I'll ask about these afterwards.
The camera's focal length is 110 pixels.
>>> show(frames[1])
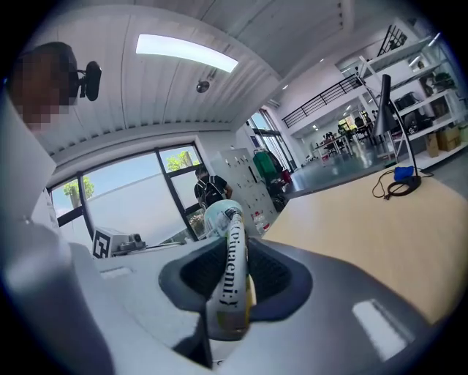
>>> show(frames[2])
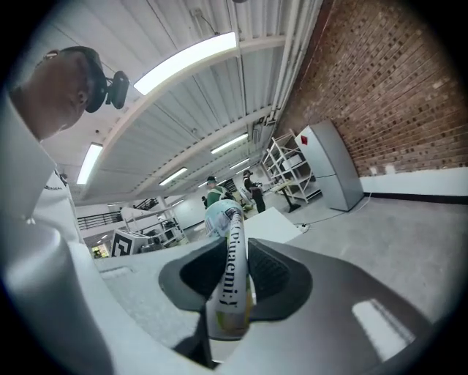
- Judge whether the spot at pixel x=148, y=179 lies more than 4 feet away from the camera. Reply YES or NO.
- YES
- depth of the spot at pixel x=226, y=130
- roughly 9.0 feet
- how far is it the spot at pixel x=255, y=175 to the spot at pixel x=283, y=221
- roughly 15.4 feet
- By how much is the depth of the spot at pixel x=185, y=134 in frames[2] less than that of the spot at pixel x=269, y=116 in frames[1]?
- 10.4 feet
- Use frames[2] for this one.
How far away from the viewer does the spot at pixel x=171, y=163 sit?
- roughly 9.6 feet
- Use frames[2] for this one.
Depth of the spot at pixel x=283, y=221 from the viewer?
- roughly 2.5 feet
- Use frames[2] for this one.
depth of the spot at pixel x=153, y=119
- roughly 4.8 feet
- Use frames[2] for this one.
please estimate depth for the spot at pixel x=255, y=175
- roughly 17.6 feet
